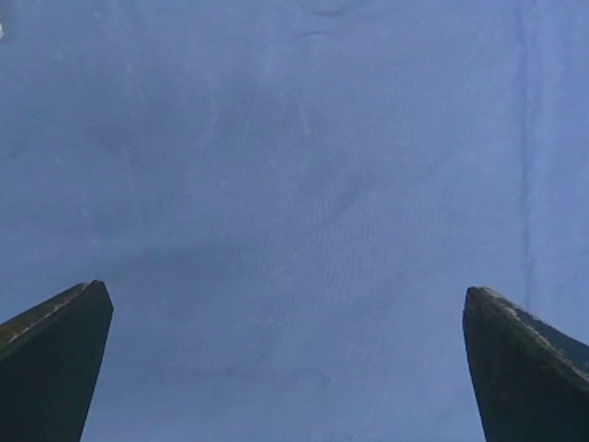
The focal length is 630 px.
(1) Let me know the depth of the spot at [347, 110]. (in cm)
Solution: 26.7 cm.
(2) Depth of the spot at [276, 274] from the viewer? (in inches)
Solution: 10.5 in.
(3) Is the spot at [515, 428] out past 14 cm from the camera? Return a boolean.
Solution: False
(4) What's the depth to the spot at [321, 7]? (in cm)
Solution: 25.5 cm.
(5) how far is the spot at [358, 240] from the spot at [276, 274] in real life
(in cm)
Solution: 4.0 cm.
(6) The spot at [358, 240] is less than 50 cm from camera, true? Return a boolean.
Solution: True
